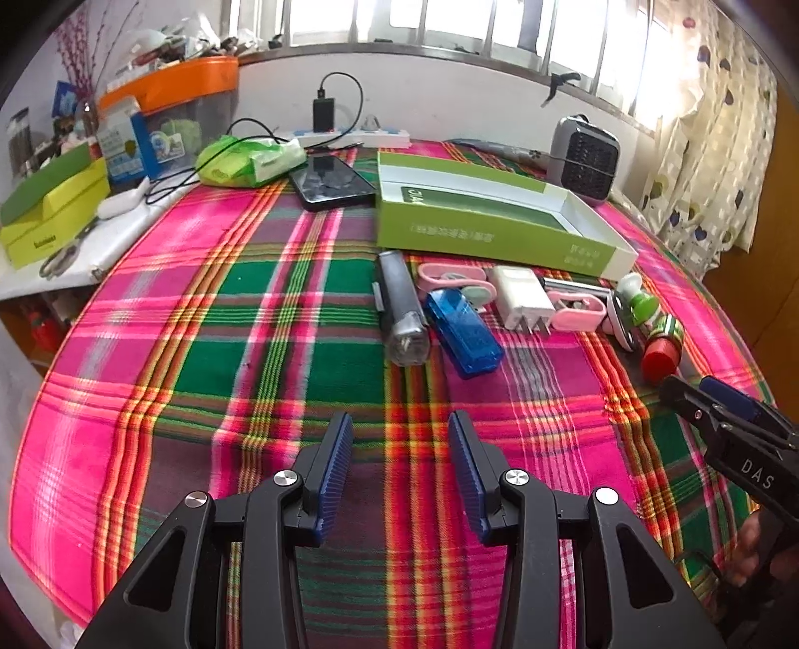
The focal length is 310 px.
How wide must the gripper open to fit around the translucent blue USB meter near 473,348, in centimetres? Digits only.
2.5
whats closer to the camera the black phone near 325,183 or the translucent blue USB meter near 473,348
translucent blue USB meter
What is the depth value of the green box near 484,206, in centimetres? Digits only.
29.0
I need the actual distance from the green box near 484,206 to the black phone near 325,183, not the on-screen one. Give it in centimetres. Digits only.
16.9
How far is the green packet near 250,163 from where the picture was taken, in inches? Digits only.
10.6
